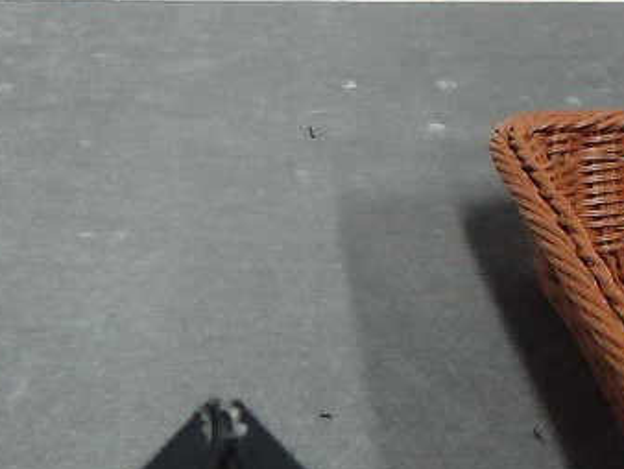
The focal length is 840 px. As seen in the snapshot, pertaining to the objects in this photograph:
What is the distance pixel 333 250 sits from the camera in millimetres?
391

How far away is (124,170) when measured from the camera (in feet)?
1.47

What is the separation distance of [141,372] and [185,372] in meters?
0.02

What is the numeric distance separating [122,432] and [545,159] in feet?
0.70

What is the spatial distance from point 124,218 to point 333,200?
0.349 feet

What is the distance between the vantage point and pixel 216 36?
2.172ft

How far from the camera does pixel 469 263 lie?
387mm

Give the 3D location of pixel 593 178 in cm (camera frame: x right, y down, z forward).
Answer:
(12.1, -2.4, 38.2)

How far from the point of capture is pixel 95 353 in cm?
31.7

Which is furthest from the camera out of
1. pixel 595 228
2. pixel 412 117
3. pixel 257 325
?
pixel 412 117

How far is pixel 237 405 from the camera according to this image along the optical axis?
0.30 metres

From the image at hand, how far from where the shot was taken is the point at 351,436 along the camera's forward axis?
28.9 cm

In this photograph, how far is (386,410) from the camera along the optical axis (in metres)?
0.30

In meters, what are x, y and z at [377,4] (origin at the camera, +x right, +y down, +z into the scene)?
(0.055, -0.197, 0.737)

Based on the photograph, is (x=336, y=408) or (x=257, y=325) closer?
(x=336, y=408)

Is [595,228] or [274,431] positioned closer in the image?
[274,431]

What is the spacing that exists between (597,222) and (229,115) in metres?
0.23

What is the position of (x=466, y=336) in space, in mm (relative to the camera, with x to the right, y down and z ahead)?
(61, 41, 341)

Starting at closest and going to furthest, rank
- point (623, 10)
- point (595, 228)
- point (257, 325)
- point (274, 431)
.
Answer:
point (274, 431)
point (257, 325)
point (595, 228)
point (623, 10)

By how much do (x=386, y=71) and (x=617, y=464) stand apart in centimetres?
36.8

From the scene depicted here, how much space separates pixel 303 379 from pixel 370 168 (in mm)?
180

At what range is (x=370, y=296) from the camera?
0.36m

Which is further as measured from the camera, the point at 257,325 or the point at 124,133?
the point at 124,133
